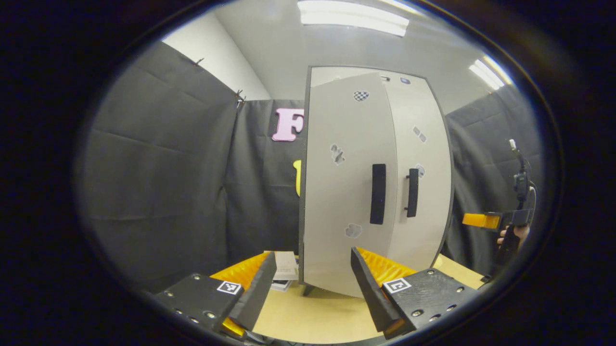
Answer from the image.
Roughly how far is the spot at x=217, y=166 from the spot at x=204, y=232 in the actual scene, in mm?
489 mm.
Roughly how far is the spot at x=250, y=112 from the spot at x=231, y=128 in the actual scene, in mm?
224 mm.
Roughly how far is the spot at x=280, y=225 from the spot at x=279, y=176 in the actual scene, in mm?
370 mm.
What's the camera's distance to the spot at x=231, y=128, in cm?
104.3 cm.
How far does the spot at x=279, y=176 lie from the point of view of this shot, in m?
1.010 m.
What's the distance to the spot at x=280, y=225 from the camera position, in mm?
921 mm.
